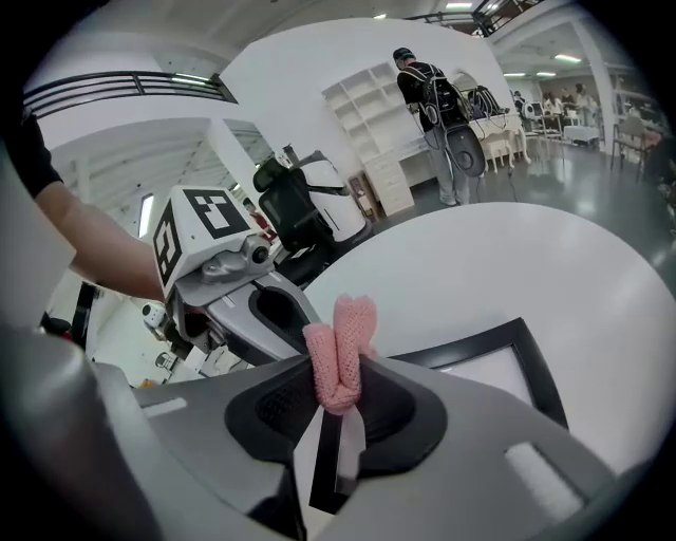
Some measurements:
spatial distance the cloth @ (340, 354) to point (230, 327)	8 centimeters
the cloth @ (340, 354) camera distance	9 centimeters
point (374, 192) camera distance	203 centimeters
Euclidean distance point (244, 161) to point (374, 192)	175 centimeters
